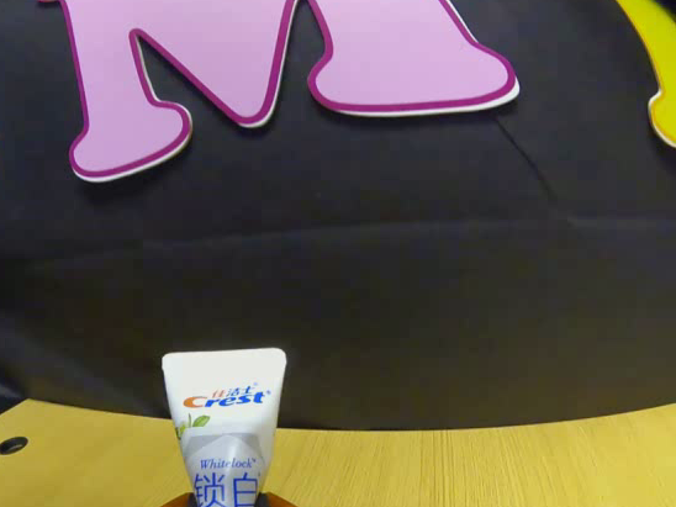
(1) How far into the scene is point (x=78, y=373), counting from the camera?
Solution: 41 centimeters
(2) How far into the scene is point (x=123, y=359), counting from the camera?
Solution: 38 centimeters
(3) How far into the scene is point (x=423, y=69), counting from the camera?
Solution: 25 centimeters
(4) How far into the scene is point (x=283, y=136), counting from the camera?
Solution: 27 centimeters
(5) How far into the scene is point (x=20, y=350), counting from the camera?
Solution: 41 centimeters
